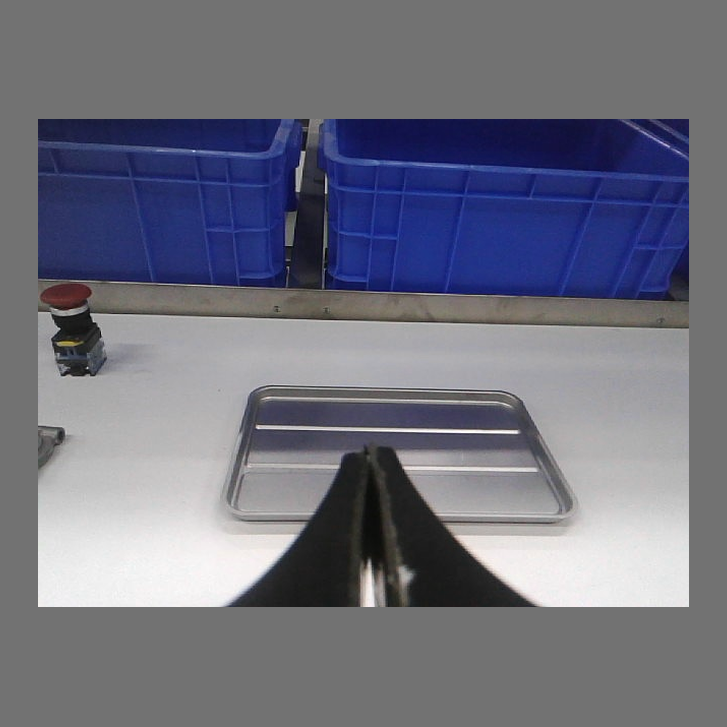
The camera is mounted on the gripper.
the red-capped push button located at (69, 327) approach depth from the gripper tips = 31 centimeters.
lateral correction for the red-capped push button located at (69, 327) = Left: 26 centimeters.
